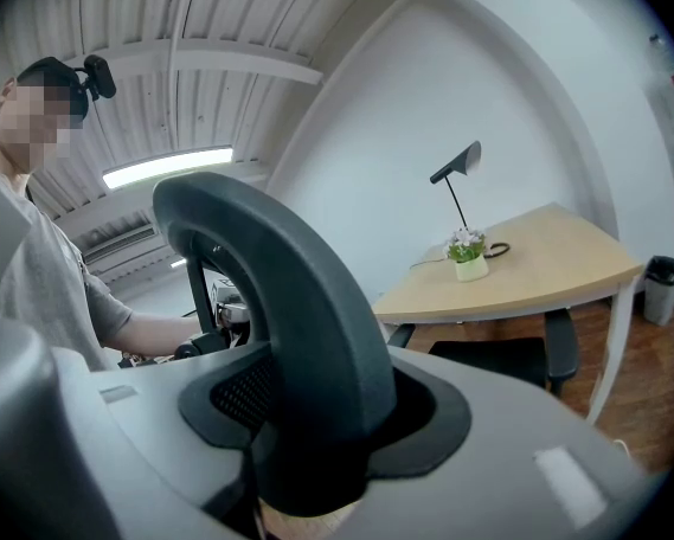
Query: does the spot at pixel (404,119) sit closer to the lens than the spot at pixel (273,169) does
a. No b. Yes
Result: b. Yes
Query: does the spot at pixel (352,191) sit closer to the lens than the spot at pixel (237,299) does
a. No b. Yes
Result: a. No
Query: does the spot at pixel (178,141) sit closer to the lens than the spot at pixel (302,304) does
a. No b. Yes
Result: a. No
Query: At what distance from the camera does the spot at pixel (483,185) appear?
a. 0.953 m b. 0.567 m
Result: a. 0.953 m
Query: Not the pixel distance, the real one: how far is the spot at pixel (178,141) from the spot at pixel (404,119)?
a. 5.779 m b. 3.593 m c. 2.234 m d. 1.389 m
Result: c. 2.234 m
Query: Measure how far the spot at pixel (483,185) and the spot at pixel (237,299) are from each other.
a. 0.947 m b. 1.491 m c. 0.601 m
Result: b. 1.491 m
